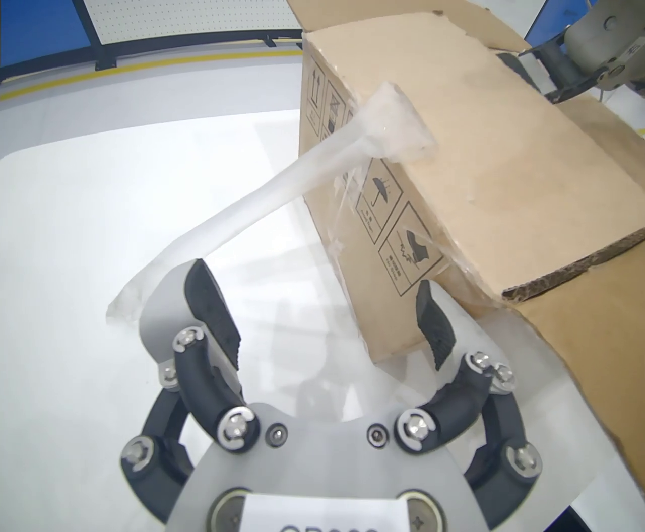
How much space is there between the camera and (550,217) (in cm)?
10.7

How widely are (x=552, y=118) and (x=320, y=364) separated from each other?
0.822 ft

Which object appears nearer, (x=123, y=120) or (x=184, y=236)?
(x=184, y=236)

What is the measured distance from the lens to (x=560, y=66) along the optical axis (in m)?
0.148

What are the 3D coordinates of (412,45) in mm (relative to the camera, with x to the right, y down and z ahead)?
(63, -166, 171)

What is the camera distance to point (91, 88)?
139.9 cm

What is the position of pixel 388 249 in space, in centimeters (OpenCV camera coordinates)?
(3.6, -1.0, 14.3)

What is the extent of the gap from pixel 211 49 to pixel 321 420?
103.19 inches

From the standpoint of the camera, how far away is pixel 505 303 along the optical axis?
0.084 metres

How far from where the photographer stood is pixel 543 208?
110 mm

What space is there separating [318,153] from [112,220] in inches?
10.93

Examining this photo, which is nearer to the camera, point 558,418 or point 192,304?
point 192,304

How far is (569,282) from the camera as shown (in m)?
0.091

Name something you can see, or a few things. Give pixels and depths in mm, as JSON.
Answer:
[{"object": "loose tape strip", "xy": [282, 186], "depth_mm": 133}]

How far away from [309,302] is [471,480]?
192 millimetres

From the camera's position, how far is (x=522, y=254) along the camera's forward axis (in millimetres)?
96

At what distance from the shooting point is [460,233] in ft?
0.321

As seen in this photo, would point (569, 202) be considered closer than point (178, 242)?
Yes
